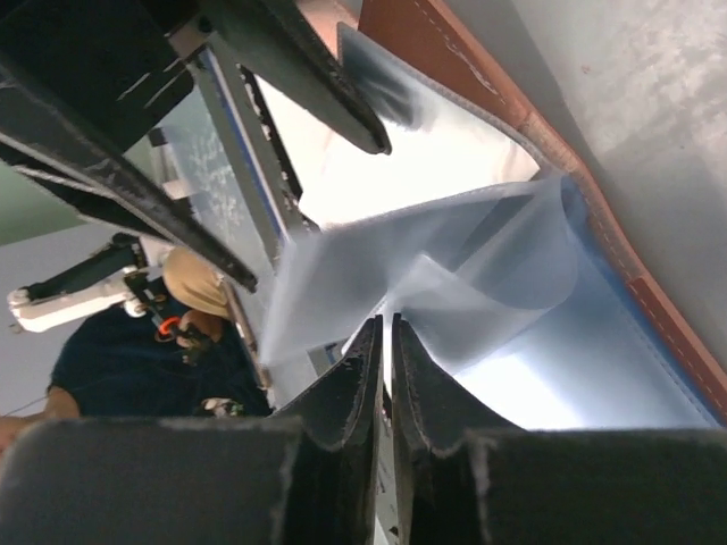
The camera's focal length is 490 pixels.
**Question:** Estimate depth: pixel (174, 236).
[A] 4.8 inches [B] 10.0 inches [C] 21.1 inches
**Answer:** [A] 4.8 inches

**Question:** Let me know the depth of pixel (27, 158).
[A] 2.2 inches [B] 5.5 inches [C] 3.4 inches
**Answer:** [B] 5.5 inches

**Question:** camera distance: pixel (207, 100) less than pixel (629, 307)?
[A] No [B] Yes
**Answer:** [A] No

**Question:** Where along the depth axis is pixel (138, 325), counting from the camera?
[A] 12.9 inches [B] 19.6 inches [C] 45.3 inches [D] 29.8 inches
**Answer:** [C] 45.3 inches

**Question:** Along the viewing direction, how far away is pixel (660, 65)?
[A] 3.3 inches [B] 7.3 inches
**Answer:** [A] 3.3 inches

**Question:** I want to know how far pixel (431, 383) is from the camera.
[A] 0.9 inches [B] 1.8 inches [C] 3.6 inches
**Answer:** [C] 3.6 inches

